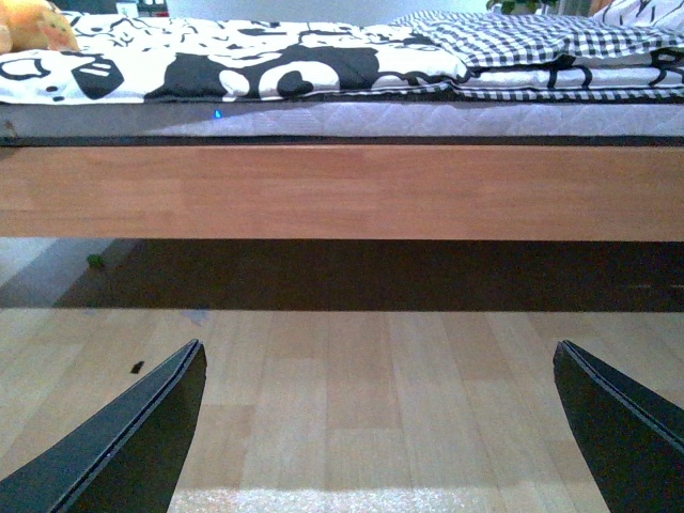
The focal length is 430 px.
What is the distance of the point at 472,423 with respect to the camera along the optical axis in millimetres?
732

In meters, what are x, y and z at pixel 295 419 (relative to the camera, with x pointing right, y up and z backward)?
(-0.081, -0.277, -0.742)

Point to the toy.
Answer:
(32,24)

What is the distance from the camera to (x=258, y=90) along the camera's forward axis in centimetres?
65.8

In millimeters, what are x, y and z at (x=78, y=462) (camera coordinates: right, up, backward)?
(-40, -30, -64)

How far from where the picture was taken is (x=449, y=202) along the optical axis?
0.693 m

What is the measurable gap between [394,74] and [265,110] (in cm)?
21.1

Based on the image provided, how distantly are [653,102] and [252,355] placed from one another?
0.852 metres

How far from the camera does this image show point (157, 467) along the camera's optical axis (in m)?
0.080

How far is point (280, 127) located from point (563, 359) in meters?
0.650

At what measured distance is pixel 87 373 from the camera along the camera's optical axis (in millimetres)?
837

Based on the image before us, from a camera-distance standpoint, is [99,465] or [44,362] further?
[44,362]

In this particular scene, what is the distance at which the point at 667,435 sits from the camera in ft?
0.230

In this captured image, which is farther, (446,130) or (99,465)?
(446,130)

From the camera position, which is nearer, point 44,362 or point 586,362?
point 586,362

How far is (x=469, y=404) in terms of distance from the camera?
0.772 meters

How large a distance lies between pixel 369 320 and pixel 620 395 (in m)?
0.907

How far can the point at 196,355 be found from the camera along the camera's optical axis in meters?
0.094
